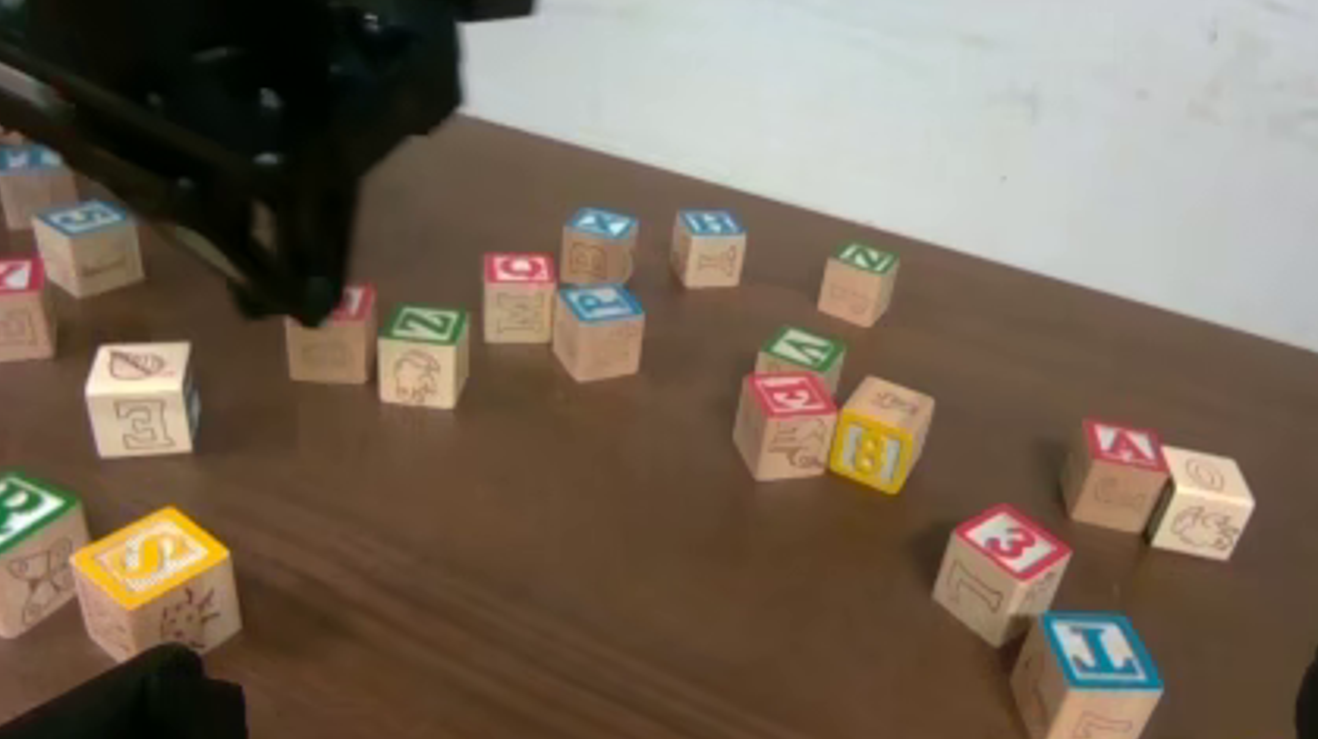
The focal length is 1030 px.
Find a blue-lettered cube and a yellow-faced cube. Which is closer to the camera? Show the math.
Blue-lettered cube: at (599, 319), depth ≈ 43.5 cm
Yellow-faced cube: at (158, 595), depth ≈ 27.7 cm
Compare the depths: 27.7 < 43.5
Closer: yellow-faced cube
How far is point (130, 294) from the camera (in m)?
0.456
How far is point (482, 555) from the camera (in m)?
0.346
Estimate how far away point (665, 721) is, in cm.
29.8
